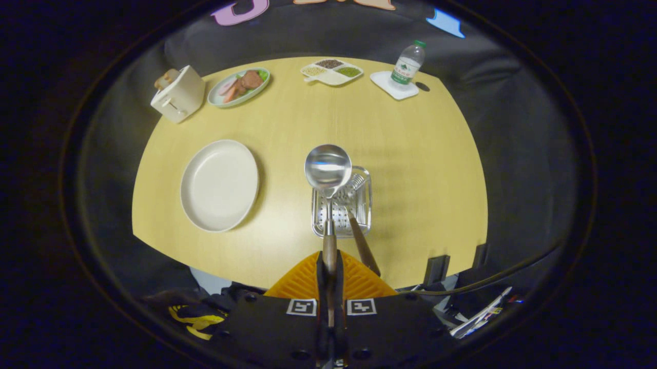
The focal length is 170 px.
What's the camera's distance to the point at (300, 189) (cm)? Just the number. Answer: 30.7
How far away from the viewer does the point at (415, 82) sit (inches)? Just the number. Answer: 16.1
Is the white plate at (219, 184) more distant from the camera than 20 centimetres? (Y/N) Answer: Y
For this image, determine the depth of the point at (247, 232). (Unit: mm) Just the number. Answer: 280
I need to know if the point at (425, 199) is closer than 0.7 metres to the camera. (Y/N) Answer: Y
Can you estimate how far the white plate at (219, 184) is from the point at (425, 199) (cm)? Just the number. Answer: 43.0
